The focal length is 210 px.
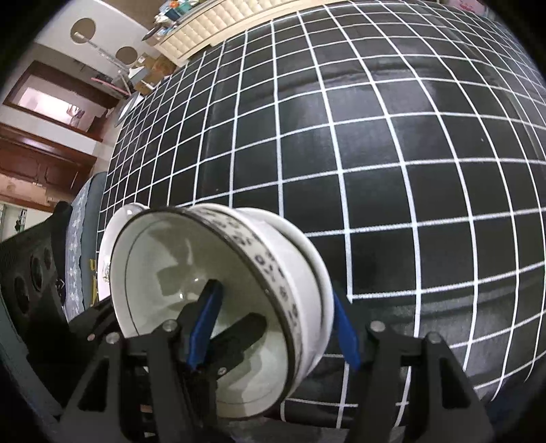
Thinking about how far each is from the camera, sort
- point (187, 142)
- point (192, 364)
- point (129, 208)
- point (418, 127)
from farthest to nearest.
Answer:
point (187, 142)
point (129, 208)
point (418, 127)
point (192, 364)

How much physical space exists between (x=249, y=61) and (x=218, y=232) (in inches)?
11.48

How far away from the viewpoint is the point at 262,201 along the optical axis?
0.18 meters

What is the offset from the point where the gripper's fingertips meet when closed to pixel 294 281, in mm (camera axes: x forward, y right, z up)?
(-51, 7, 17)

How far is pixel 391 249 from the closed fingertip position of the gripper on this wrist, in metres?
0.09

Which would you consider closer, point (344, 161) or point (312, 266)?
point (312, 266)

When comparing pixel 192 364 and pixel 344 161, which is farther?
pixel 344 161

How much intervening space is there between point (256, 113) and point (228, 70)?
13.6 centimetres

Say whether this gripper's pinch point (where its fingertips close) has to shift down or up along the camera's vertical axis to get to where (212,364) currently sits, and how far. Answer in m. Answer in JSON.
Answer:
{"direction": "down", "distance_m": 0.025}

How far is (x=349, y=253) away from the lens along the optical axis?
5.64 inches

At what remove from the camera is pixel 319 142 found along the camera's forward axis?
165 millimetres

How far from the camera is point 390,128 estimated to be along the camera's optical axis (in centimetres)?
13.9

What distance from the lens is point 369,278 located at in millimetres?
134

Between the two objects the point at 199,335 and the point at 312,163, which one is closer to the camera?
the point at 199,335

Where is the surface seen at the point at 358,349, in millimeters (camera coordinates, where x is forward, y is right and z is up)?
(65, 32, -45)

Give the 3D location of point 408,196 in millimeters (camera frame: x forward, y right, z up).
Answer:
(129, 99, 26)

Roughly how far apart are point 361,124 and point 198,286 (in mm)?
182

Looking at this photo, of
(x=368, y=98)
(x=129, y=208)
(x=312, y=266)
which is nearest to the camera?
(x=312, y=266)

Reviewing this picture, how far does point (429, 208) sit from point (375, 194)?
4.4 centimetres

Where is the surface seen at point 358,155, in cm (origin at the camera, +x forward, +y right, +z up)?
(14.9, 6.8, 6.1)

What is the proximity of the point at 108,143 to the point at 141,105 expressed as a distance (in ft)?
7.54

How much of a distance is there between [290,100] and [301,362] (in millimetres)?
220

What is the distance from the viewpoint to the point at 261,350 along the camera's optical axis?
114mm

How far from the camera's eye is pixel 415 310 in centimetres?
11.5

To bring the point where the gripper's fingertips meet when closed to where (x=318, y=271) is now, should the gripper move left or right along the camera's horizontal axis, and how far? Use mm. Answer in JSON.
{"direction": "right", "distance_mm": 20}

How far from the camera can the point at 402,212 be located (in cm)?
13.0

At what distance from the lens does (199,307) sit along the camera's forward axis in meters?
0.09
